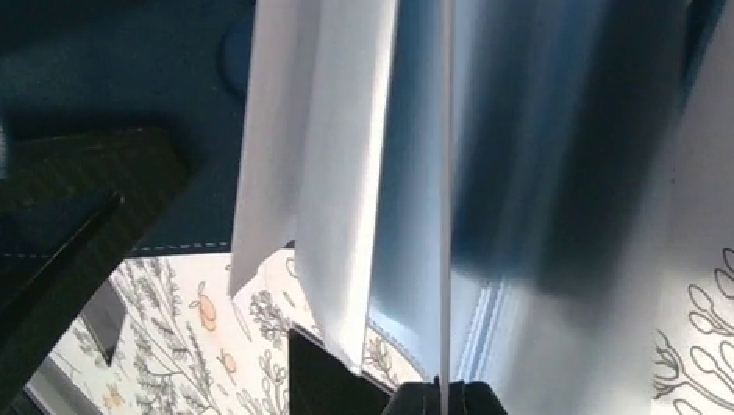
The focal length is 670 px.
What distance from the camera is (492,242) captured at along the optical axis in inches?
4.14

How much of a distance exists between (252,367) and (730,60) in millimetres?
179

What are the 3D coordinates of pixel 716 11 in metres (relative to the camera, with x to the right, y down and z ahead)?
(0.051, -0.028, 0.091)

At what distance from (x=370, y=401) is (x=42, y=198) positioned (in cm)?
9.4

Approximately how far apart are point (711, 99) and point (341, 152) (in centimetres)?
6.1

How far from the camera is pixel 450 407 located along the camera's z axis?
0.084m

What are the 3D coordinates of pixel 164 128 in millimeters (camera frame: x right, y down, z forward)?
(-41, -16, 143)

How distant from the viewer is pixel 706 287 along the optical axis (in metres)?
0.105

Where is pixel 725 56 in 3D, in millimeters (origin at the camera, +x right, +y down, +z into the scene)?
(53, -22, 93)

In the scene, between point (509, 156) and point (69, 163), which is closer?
point (509, 156)

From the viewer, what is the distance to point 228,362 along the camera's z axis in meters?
0.240

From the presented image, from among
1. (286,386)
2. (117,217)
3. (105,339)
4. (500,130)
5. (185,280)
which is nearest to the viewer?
(500,130)

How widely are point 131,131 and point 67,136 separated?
0.45 inches

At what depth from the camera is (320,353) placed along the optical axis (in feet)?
0.629

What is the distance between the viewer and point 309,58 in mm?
126

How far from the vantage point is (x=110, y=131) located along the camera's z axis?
0.144 m

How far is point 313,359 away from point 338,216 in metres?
0.084

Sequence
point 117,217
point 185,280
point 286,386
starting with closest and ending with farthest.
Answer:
point 117,217, point 286,386, point 185,280

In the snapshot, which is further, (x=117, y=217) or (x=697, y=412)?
(x=117, y=217)

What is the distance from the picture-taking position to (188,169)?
5.87 inches

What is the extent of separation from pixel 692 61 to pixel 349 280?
0.230 ft

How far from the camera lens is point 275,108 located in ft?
0.423

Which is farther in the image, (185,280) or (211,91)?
(185,280)
